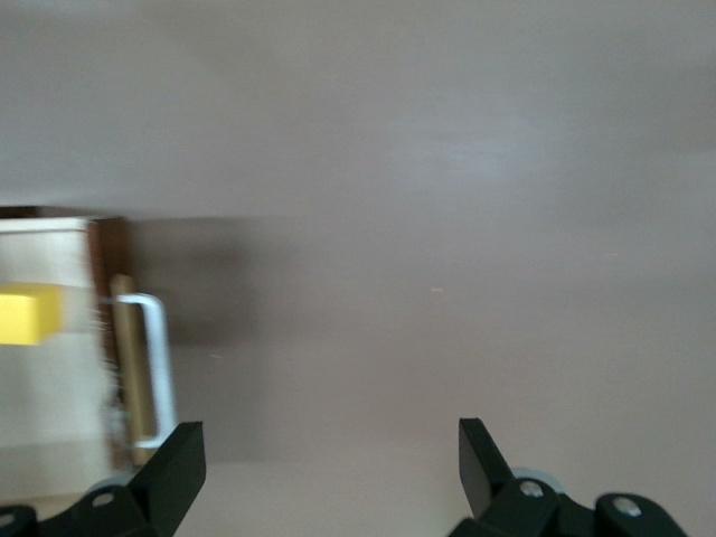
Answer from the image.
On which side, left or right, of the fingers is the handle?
left
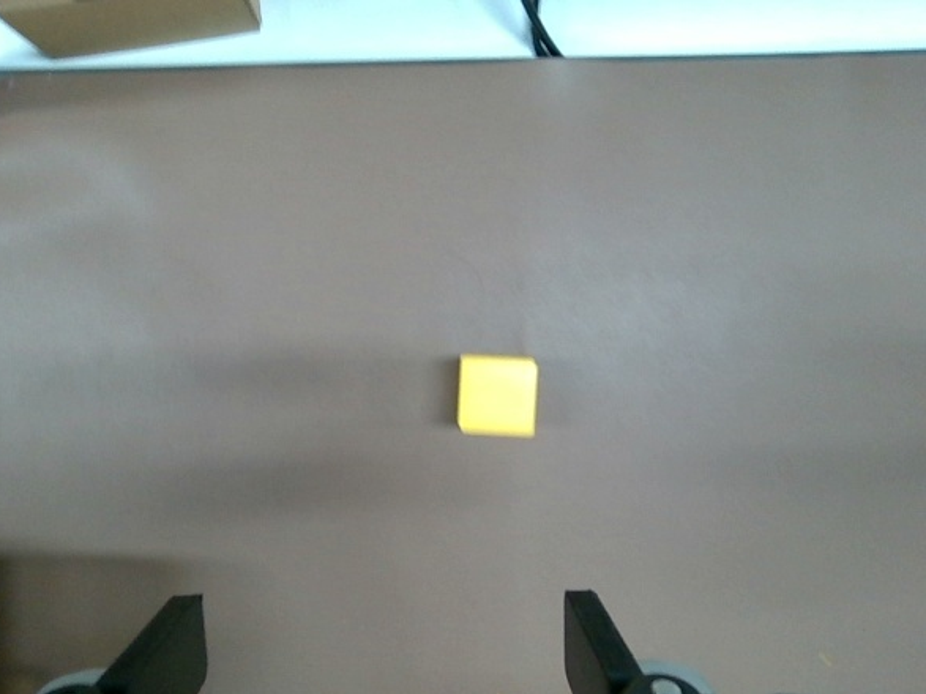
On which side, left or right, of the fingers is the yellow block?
right
